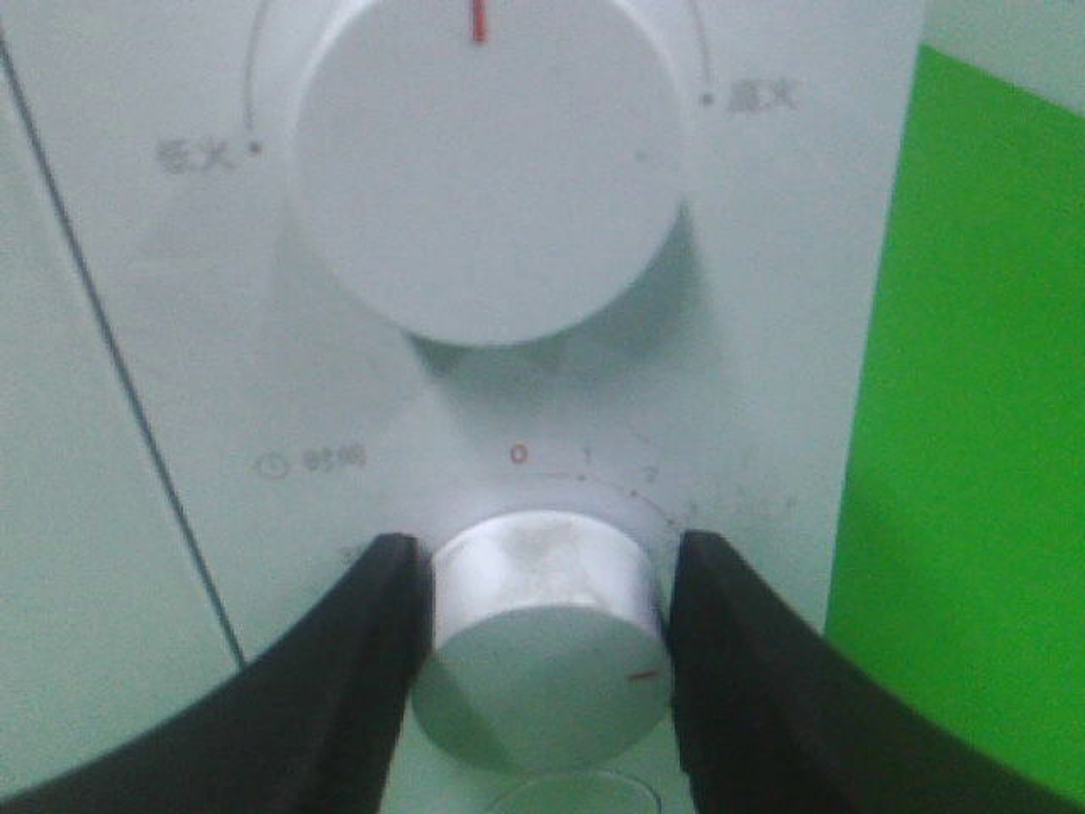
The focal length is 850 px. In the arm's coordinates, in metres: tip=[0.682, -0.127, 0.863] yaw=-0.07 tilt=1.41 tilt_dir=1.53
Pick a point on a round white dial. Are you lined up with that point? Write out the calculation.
Round white dial: at (484, 148)
Spot straight below the gripper: (545, 595)
Error right in the image ≈ 0.003 m
Error up in the image ≈ -0.011 m (measured in the arm's xy plane; from this camera angle, the point appears above the landing spot)
Image right, in the arm's axes = (cos(yaw), sin(yaw)) = (cos(-0.07), sin(-0.07)) = (0.998, -0.070)
Image up, in the arm's axes = (-sin(yaw), cos(yaw)) = (0.070, 0.998)
Move = error right × image right + error up × image up = 0.003 × (0.998, -0.070) + (-0.011) × (0.070, 0.998) = (0.002, -0.011) m
Goal = tip + move = (0.682, -0.127) + (0.002, -0.011) = (0.684, -0.138) m
Distance to move = √(0.002² + (-0.011)²) = 0.011 m
Lined up (within 0.02 m)? 0.011 < 0.02, so yes
